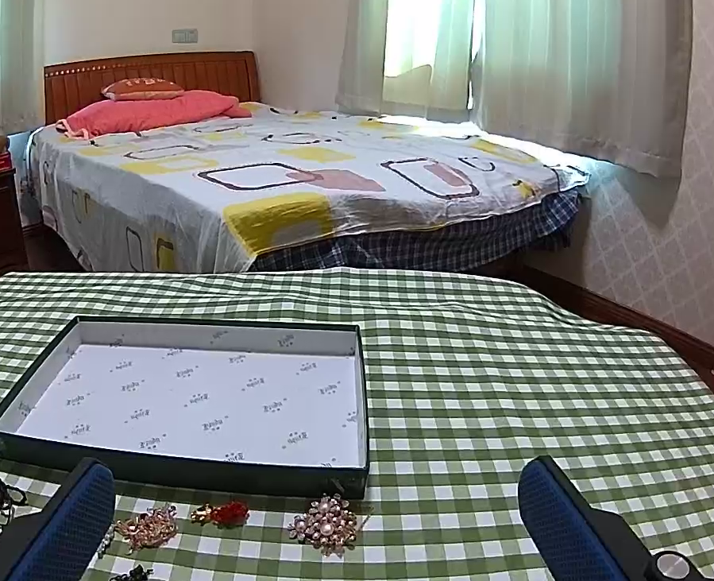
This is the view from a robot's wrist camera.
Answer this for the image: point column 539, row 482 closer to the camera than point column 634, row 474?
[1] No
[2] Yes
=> 2
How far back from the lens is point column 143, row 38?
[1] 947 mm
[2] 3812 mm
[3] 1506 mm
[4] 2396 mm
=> 4
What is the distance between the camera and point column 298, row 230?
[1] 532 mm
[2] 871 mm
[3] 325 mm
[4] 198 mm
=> 2
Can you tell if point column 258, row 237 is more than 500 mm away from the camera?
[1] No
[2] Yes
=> 2
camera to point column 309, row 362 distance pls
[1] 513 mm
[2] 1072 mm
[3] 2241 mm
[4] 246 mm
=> 1
